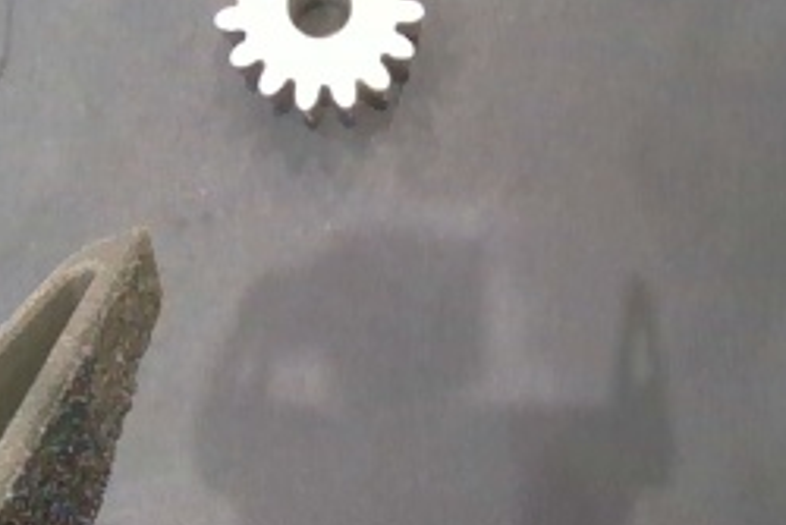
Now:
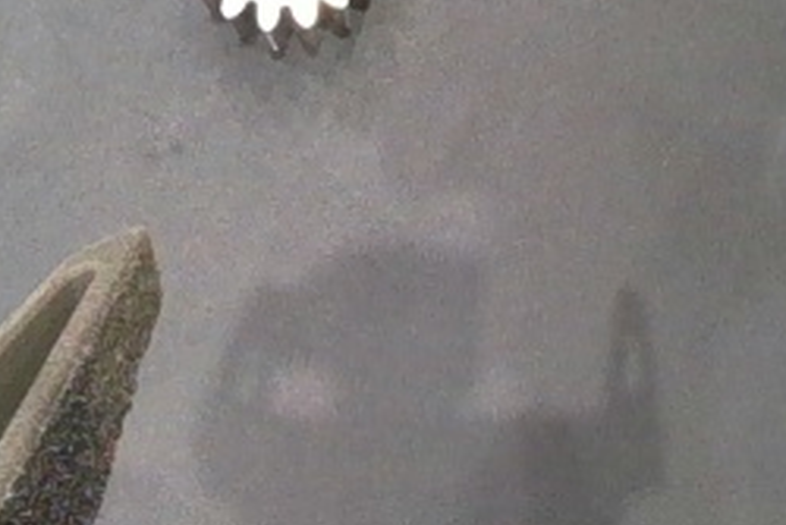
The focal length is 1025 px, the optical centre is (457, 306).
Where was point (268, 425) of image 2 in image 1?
[287, 501]
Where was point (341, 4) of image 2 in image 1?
[381, 85]
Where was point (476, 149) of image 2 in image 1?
[511, 229]
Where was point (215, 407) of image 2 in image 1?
[234, 480]
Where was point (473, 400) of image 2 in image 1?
[495, 483]
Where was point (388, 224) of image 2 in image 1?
[417, 302]
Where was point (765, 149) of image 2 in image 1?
out of view
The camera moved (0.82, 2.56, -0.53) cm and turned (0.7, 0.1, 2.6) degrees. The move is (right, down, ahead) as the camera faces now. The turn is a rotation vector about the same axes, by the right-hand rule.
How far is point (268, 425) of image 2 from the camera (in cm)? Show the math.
In image 1: (287, 501)
Lens distortion: small
With the camera's turn undone = (287, 501) rotated by (-0.7, -0.1, -2.6) degrees = (294, 522)
Disparity in y = 522 - 425 = 97 px
Pixels from centre = 522 - 306 = 216 px
Depth = (focal length · move down - pixels from centre · move ahead) / disparity = (1025 · 2.56 - 216 · (-0.53)) / 97 = (2624 - (-114.48)) / 97 = 2738.48 / 97 = 28.2 cm
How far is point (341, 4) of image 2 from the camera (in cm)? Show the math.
In image 1: (381, 85)
Lens distortion: small
With the camera's turn undone = (381, 85) rotated by (-0.7, -0.1, -2.6) degrees = (370, 102)
Disparity in y = 102 - 4 = 98 px
Pixels from centre = 102 - 306 = -204 px
Depth = (focal length · move down - pixels from centre · move ahead) / disparity = (1025 · 2.56 - (-204) · (-0.53)) / 98 = (2624 - 108.12) / 98 = 2515.88 / 98 = 25.7 cm
